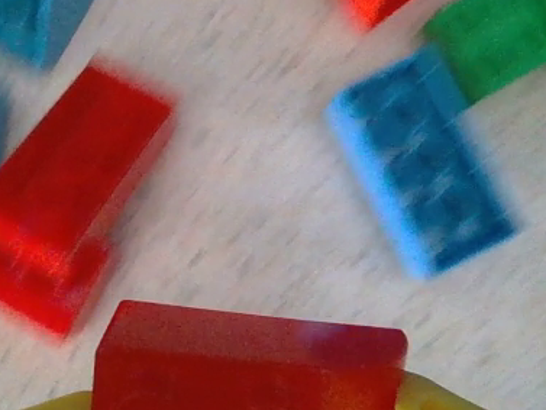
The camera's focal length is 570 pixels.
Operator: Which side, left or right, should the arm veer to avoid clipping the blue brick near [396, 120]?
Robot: left
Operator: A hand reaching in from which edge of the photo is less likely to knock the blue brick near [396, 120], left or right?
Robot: left
